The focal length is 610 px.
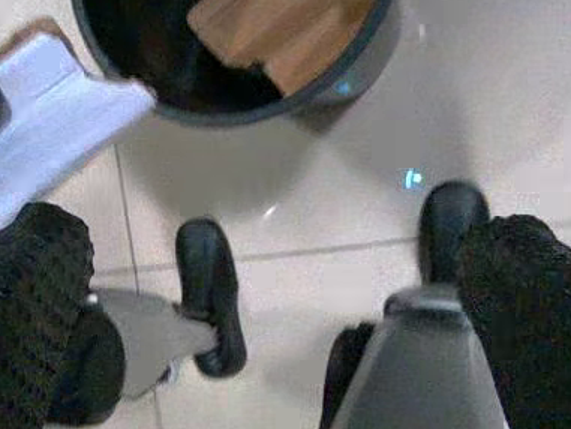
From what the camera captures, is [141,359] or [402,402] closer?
[402,402]

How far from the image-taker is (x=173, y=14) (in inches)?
23.17

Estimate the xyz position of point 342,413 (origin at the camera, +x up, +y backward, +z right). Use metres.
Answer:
(-0.069, -0.215, 0.019)

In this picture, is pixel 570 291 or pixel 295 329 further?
pixel 295 329

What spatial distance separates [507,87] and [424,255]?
7.37 inches

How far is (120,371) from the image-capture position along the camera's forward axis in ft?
1.402

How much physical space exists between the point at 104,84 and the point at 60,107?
17 mm

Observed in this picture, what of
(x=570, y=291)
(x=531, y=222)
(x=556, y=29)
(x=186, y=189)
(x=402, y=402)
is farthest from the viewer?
(x=186, y=189)

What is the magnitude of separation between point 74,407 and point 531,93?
1.649 ft

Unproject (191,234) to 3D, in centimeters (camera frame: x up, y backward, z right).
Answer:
(-2.3, -69.0, -10.9)

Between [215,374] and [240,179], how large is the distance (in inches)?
8.99

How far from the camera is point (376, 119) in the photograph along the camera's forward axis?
64.7 cm

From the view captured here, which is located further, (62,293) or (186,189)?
(186,189)

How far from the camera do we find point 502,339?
0.094 m

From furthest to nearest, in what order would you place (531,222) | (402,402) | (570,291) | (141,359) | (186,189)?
(186,189), (141,359), (402,402), (531,222), (570,291)

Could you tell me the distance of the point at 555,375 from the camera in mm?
79

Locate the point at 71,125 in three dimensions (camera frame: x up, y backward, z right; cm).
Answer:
(2.9, -18.9, -7.0)

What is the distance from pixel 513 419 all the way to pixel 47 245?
71 mm

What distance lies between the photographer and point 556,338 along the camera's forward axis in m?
0.078

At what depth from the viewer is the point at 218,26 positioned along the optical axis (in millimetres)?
578

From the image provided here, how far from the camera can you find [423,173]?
0.642 m

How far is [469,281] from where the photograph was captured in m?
0.105

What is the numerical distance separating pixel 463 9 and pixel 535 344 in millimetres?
594
